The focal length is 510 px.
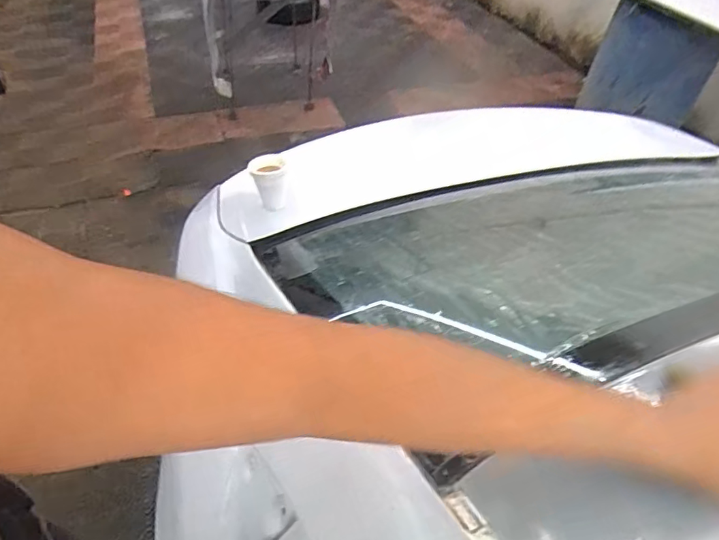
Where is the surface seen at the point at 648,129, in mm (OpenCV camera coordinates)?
(735, -358, 1408)

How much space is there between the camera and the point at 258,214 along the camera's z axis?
104.8 cm

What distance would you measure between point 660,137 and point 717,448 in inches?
50.32

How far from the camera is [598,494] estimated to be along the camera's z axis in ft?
1.239

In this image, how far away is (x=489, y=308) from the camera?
2.035 feet

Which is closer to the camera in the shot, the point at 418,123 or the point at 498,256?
the point at 498,256

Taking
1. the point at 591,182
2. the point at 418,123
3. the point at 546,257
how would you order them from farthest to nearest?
1. the point at 418,123
2. the point at 591,182
3. the point at 546,257

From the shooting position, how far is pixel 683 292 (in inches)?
23.83

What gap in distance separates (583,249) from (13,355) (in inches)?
27.51

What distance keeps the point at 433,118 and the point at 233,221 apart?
0.639m

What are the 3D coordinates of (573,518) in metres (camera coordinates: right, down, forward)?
(0.151, 0.177, 0.372)

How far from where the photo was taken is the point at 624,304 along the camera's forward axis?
0.593 metres

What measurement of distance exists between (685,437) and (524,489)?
0.112 metres

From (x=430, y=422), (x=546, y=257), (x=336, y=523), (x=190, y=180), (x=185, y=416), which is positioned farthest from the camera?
(x=190, y=180)

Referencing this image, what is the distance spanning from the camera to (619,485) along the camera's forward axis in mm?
378

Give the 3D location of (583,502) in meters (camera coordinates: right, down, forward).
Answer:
(0.159, 0.167, 0.377)

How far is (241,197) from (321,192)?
0.936ft

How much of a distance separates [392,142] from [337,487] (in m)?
1.030

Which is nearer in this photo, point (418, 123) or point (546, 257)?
point (546, 257)

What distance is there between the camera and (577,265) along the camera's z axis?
26.76 inches

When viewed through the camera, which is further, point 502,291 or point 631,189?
point 631,189

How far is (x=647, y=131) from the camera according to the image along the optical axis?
1413 millimetres

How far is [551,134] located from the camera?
143.5 centimetres
